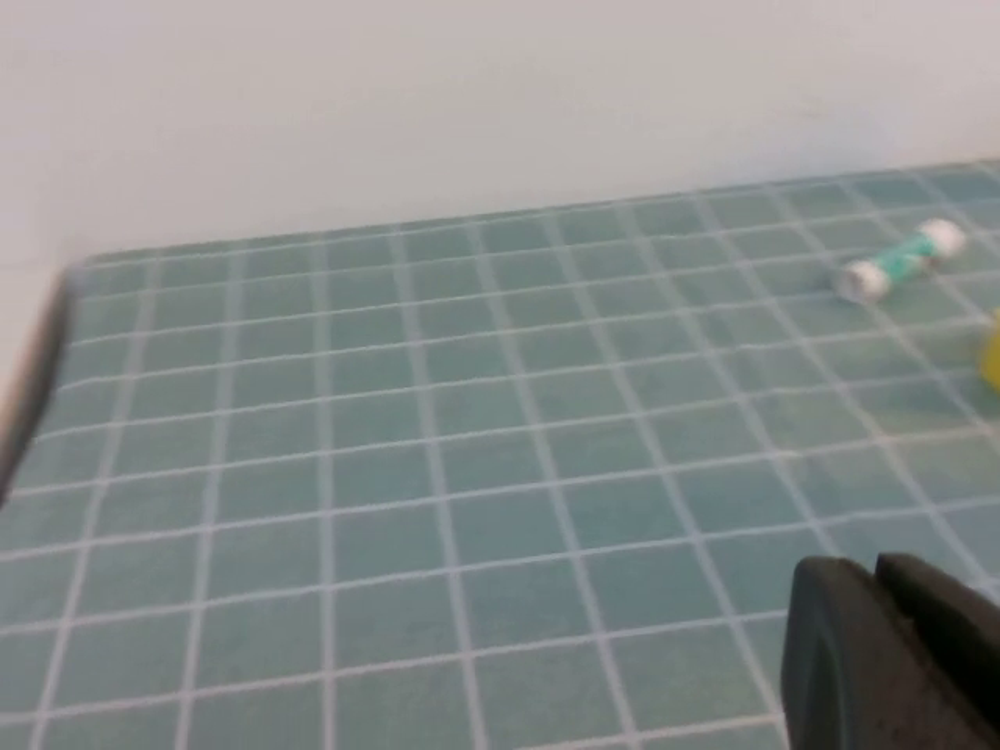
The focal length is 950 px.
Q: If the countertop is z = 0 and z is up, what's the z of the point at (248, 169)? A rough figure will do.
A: 5 cm
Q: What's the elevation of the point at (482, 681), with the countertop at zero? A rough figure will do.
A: 0 cm
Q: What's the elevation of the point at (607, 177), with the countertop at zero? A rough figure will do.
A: 2 cm
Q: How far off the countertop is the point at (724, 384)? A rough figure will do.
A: 0 cm
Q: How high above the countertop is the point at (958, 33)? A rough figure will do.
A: 9 cm
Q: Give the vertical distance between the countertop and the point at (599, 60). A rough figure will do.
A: 9 cm
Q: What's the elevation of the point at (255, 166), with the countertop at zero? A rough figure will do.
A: 5 cm
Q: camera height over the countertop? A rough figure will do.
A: 27 cm
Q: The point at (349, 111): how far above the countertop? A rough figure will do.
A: 8 cm
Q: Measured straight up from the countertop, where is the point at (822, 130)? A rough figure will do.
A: 3 cm
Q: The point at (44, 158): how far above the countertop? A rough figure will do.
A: 7 cm
